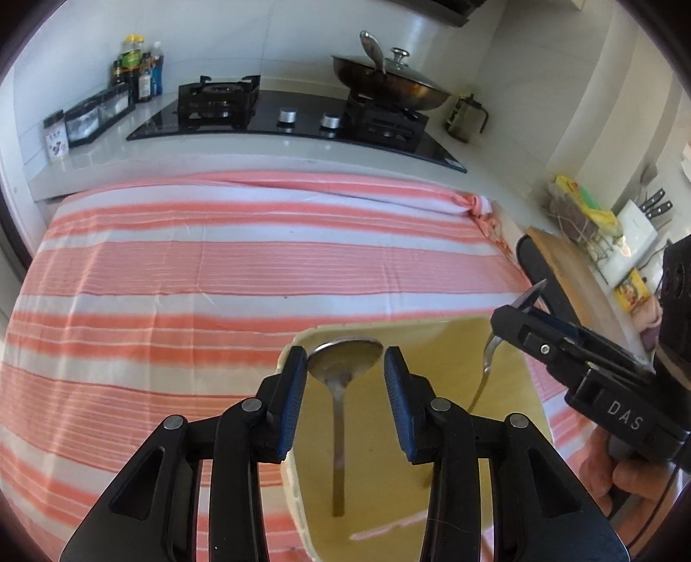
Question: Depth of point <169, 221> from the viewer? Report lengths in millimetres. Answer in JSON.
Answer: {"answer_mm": 304}

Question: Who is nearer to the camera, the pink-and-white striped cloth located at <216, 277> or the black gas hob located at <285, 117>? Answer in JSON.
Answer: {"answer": "pink-and-white striped cloth"}

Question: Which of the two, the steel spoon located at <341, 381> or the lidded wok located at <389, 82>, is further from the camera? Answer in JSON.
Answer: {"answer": "lidded wok"}

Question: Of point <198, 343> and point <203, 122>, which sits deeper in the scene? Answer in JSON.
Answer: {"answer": "point <203, 122>"}

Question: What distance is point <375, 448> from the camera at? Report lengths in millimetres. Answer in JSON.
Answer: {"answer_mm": 202}

